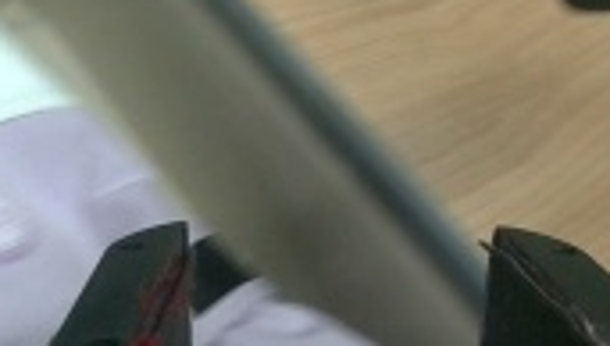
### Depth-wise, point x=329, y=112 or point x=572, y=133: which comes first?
Point x=329, y=112.

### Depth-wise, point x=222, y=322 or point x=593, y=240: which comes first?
Point x=222, y=322.

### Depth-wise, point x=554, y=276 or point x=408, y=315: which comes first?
Point x=554, y=276.

